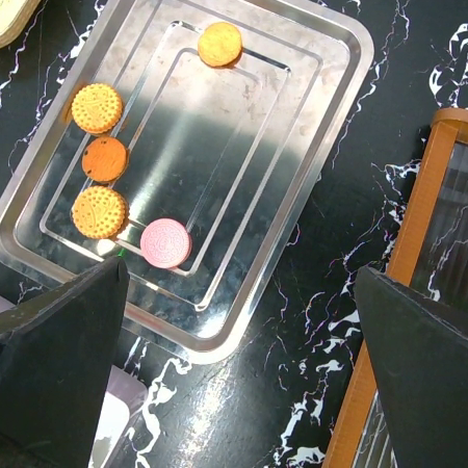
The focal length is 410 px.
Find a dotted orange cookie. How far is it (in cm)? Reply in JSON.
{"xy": [97, 106], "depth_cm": 38.2}
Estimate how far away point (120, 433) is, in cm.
33.2
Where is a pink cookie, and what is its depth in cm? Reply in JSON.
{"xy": [166, 239], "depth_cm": 36.8}
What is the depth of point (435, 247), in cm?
35.9
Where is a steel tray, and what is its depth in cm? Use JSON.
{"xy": [229, 145], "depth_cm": 38.4}
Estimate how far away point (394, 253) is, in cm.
34.5
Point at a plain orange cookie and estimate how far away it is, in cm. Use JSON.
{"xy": [106, 155], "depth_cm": 38.1}
